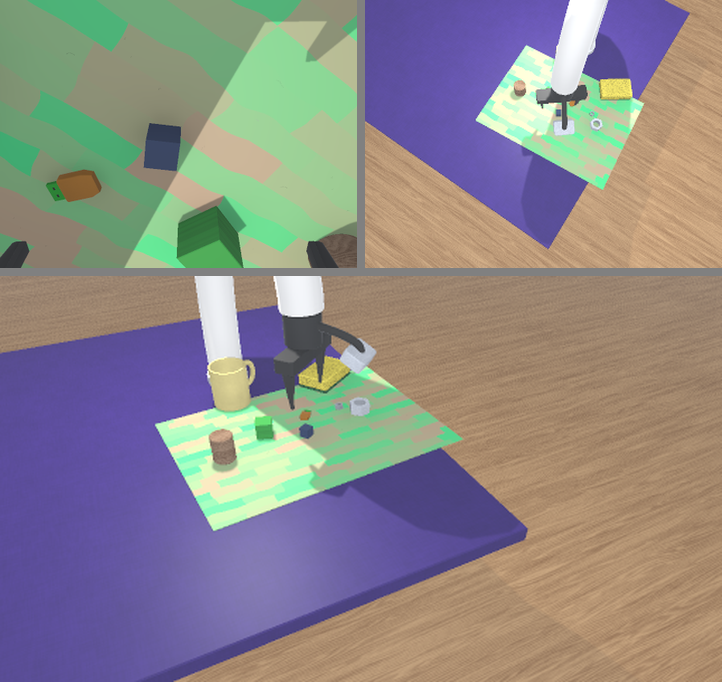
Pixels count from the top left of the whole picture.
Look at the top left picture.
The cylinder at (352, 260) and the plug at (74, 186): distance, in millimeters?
Approx. 192 mm
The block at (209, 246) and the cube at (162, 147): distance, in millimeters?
Approx. 73 mm
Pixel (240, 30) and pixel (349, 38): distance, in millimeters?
Approx. 59 mm
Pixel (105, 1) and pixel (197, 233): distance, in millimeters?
Approx. 153 mm
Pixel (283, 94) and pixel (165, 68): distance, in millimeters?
Approx. 70 mm
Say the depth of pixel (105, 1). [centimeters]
Approx. 17.6 cm
